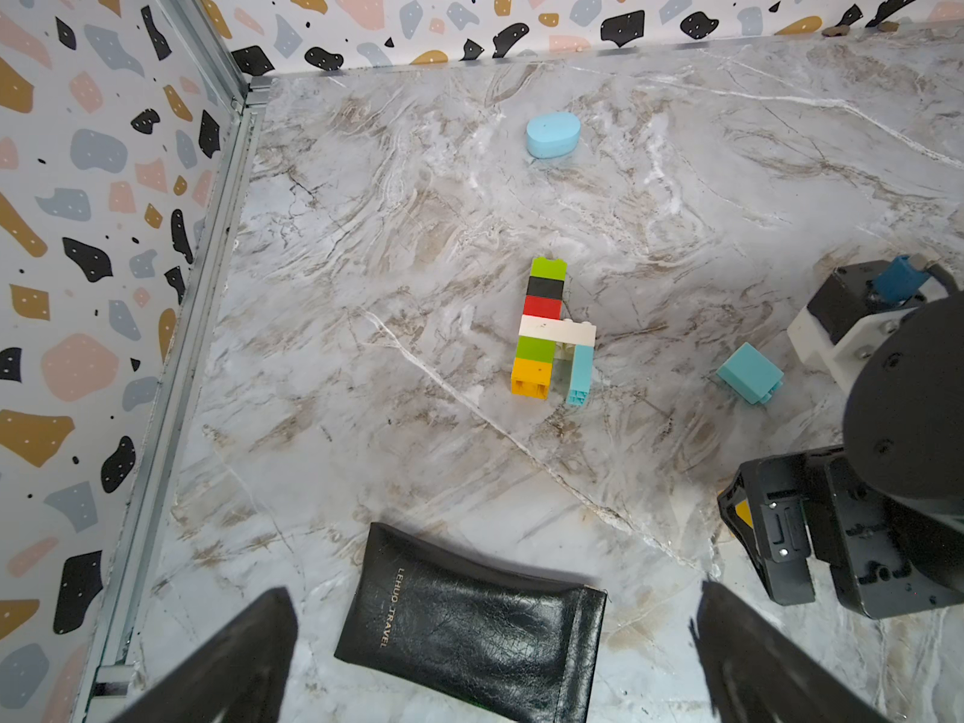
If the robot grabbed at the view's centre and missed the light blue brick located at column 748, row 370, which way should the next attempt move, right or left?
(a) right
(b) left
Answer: (a)
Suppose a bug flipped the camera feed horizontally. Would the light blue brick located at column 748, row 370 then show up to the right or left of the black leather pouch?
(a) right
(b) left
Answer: (b)
